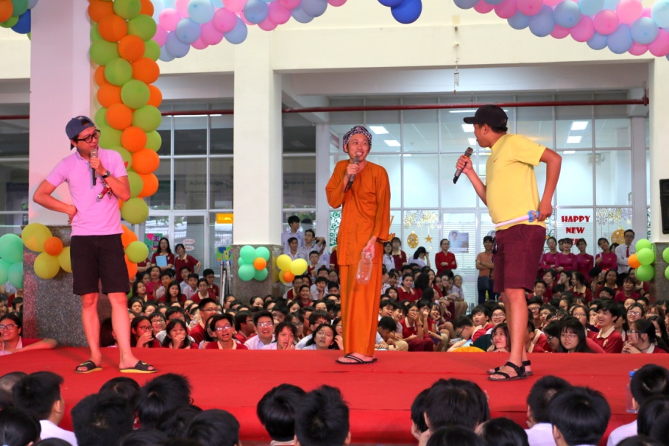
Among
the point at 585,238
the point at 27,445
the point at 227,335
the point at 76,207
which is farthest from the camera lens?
the point at 585,238

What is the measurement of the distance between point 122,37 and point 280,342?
2686mm

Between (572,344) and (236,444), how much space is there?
3887 mm

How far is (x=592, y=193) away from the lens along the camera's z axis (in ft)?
52.4

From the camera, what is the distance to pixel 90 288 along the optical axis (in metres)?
4.56

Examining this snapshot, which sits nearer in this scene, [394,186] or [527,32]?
[527,32]

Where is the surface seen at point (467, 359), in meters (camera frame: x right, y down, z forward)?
(0.84, 0.86, 4.93)

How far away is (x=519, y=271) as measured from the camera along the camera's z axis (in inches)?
161

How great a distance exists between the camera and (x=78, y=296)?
567 centimetres

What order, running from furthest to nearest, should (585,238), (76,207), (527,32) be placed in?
(585,238), (527,32), (76,207)

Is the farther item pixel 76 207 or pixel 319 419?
pixel 76 207

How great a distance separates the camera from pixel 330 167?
16438 mm

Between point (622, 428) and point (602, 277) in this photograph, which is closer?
point (622, 428)

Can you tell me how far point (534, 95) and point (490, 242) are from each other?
4.13 m

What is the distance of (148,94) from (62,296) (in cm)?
164

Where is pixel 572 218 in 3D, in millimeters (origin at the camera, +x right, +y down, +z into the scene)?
(4855, -82, 15953)

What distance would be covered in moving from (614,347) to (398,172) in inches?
408

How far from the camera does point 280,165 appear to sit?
42.0 feet

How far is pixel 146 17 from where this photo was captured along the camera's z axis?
19.9ft

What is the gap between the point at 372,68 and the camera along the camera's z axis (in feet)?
41.7

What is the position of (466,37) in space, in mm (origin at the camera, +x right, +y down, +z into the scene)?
(2088, -2946, 12422)

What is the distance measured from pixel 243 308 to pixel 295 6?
333 cm

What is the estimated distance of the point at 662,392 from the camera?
3129 millimetres
